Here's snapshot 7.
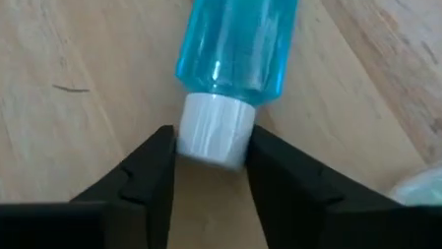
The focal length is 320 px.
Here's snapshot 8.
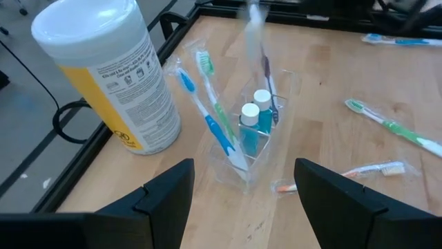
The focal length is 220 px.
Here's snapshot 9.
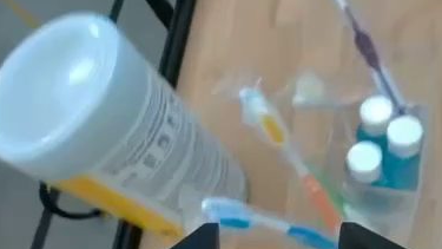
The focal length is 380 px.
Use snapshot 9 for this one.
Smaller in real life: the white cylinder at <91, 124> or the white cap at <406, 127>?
The white cap
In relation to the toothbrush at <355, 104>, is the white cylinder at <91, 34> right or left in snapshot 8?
Left
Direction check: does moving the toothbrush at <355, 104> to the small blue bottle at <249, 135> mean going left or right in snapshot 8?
Left
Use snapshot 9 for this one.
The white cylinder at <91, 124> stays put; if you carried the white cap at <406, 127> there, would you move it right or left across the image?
Left
